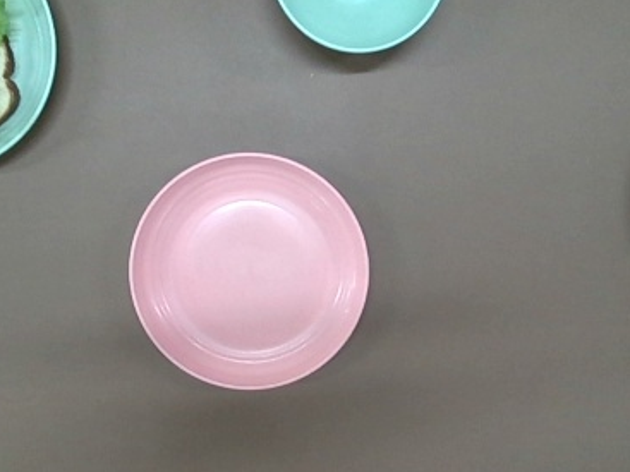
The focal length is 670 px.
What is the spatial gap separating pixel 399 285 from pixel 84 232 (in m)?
0.28

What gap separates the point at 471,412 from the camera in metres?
0.59

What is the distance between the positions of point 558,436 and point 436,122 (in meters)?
0.30

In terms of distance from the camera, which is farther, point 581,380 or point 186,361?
point 581,380

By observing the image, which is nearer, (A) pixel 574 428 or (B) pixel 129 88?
(B) pixel 129 88

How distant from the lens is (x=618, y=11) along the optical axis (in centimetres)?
57.7

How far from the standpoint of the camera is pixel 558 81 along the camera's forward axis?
0.58 metres

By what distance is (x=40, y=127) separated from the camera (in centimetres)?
55.5

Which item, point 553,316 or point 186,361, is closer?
point 186,361

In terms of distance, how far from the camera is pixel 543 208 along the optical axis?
0.58 m

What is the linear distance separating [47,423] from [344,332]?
276 millimetres

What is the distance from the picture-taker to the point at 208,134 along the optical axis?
564mm

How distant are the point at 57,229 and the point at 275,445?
26.9cm

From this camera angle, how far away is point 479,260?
585 mm

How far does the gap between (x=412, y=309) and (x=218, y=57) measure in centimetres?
27.1

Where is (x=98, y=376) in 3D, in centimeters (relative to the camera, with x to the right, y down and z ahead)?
(-19.1, 12.4, 57.2)

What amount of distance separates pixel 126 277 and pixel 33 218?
9.3 cm

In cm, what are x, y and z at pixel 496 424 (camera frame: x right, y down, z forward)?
(16.3, 17.0, 59.5)

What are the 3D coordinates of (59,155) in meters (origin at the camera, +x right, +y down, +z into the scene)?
(-0.216, -0.068, 0.558)

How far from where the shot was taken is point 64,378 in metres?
0.57

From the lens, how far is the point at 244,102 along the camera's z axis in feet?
1.85
